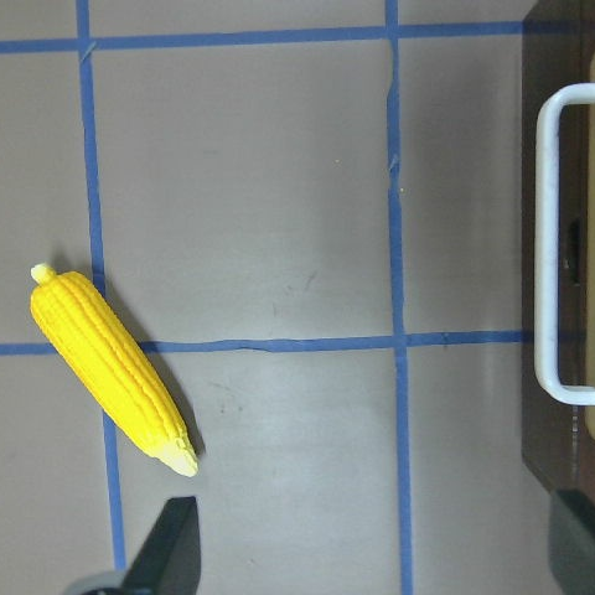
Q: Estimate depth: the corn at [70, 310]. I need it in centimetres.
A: 42.4
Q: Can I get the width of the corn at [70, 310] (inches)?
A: 1.8
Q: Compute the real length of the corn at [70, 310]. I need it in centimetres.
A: 20.2
